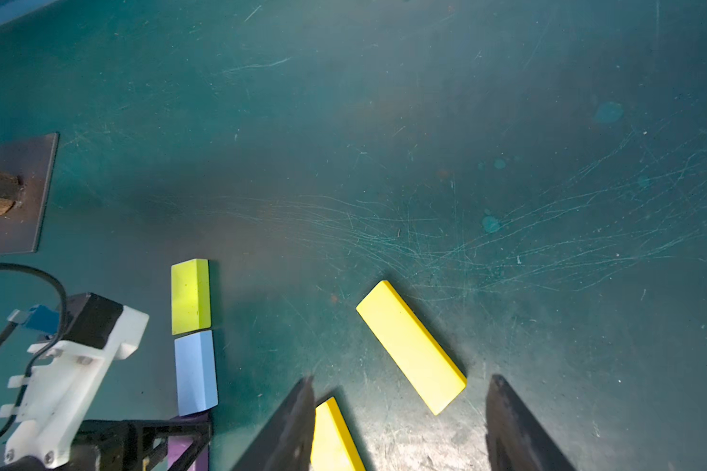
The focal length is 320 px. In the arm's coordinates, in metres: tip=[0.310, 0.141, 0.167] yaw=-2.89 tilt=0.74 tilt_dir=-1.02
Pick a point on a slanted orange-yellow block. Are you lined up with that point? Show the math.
Slanted orange-yellow block: pixel (423, 361)
Where the gripper would land, going straight down: (449, 347)
Offset right in the picture ≈ -0.017 m
Offset up in the picture ≈ -0.008 m
Picture right, in the arm's axes = (cos(yaw), sin(yaw)) = (cos(-2.89), sin(-2.89)) = (-0.969, -0.249)
Picture up, in the arm's axes = (-sin(yaw), cos(yaw)) = (0.249, -0.969)
Move = offset right · picture right + offset up · picture up = -0.017 · (-0.969, -0.249) + (-0.008) · (0.249, -0.969) = (0.014, 0.012) m
New position = tip + move = (0.310, 0.141) + (0.014, 0.012) = (0.324, 0.153) m
Distance to move = √(0.014² + 0.012²) = 0.018 m
Lined up (within 0.02 m)? 0.018 < 0.02, so yes
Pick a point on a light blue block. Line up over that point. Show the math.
Light blue block: pixel (195, 355)
Where the gripper would land, going straight down: (449, 347)
Offset right in the picture ≈ -0.221 m
Offset up in the picture ≈ -0.012 m
Picture right, in the arm's axes = (cos(yaw), sin(yaw)) = (cos(-2.89), sin(-2.89)) = (-0.969, -0.249)
Picture up, in the arm's axes = (-sin(yaw), cos(yaw)) = (0.249, -0.969)
Move = offset right · picture right + offset up · picture up = -0.221 · (-0.969, -0.249) + (-0.012) · (0.249, -0.969) = (0.211, 0.067) m
New position = tip + move = (0.310, 0.141) + (0.211, 0.067) = (0.521, 0.208) m
Distance to move = √(0.211² + 0.067²) = 0.221 m
Lined up before the move (within 0.02 m)? 0.221 ≥ 0.02, so no
